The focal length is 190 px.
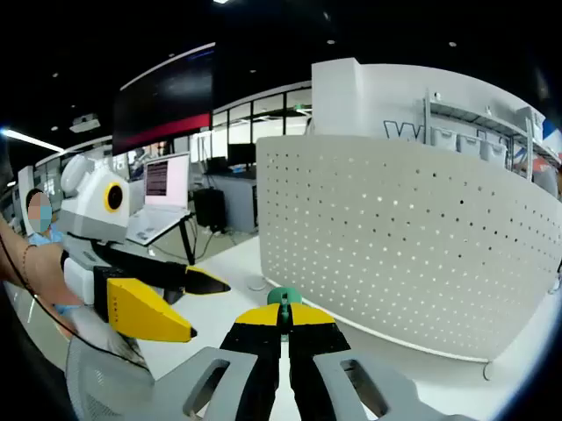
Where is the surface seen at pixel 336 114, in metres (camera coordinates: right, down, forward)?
(0.754, -1.484, 2.310)

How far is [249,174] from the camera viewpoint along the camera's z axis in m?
2.653

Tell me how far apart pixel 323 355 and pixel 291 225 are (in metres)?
0.334

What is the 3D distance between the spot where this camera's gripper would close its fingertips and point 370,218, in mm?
196

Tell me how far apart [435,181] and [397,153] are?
6.8 centimetres

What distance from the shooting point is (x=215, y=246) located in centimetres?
231.5

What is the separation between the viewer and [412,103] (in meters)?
1.714

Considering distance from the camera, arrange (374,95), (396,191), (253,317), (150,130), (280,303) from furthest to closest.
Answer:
(374,95)
(150,130)
(396,191)
(280,303)
(253,317)

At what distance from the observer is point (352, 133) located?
2.273 meters

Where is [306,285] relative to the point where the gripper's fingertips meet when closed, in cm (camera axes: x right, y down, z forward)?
(4.0, 10.1, 27.7)

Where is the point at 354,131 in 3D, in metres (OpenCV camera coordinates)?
(0.966, -1.193, 2.245)

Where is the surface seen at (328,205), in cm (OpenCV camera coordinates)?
(7.7, -2.0, 31.4)

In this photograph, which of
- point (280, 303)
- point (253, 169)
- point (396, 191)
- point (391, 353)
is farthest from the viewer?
point (253, 169)

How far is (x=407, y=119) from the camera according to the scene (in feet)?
6.072

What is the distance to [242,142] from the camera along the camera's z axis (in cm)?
469.6

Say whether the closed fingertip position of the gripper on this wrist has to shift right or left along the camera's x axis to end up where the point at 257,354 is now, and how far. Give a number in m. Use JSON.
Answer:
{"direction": "left", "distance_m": 0.021}

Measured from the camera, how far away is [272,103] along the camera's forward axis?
12.317 ft

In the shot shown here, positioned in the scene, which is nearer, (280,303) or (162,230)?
(280,303)

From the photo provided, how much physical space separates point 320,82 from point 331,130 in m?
0.827

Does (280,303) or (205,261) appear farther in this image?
(205,261)

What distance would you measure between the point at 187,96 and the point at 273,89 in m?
4.034

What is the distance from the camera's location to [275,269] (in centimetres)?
46.4

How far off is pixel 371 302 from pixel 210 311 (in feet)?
1.184

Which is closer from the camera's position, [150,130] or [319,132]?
[150,130]

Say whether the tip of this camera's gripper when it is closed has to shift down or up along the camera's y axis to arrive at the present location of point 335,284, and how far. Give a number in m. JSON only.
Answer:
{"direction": "down", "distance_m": 0.081}

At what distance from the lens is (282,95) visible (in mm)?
3533

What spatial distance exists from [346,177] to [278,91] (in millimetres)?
4260
